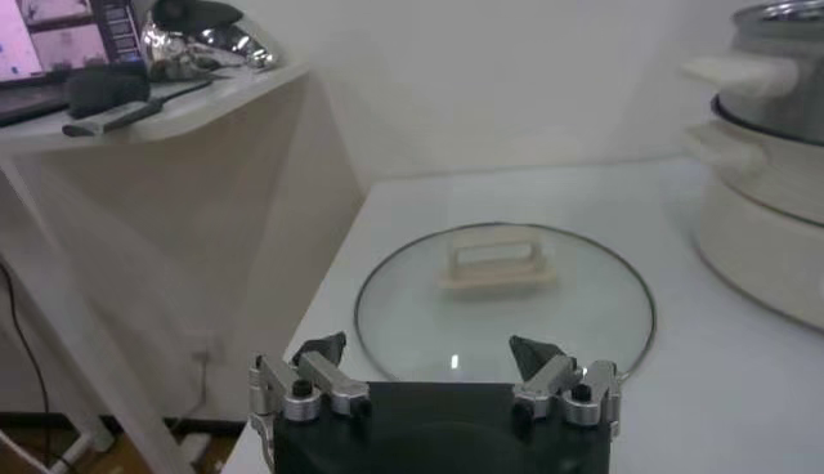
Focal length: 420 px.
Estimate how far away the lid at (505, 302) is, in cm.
39.7
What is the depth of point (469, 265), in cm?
40.2
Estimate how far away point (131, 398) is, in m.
0.920
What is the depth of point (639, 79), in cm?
58.9
